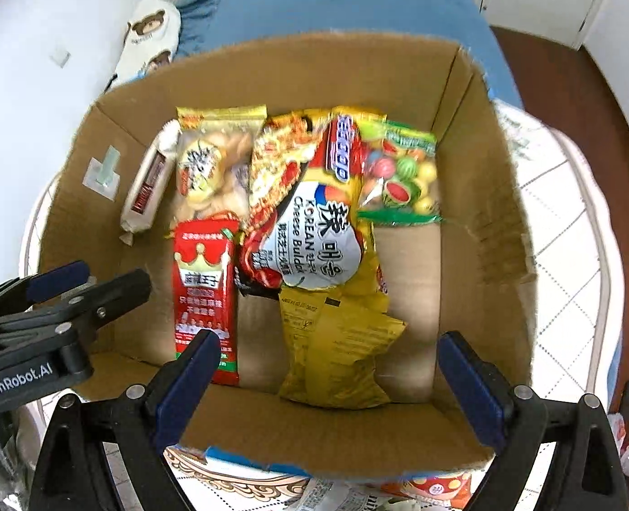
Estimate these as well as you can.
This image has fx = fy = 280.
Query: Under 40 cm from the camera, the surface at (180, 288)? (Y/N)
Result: Y
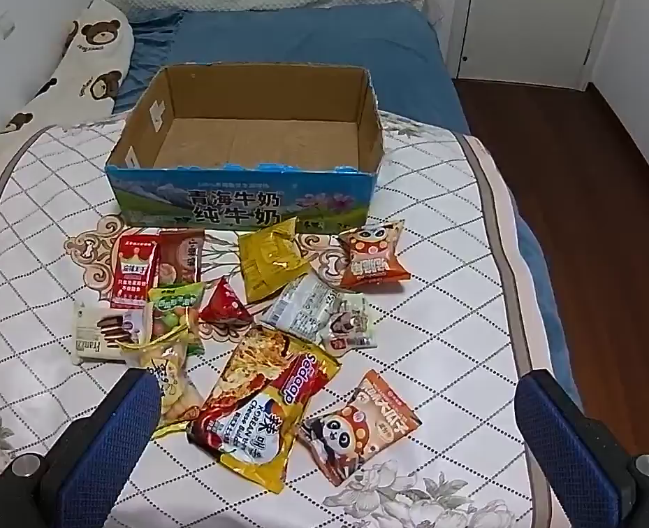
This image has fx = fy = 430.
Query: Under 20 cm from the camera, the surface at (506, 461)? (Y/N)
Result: N
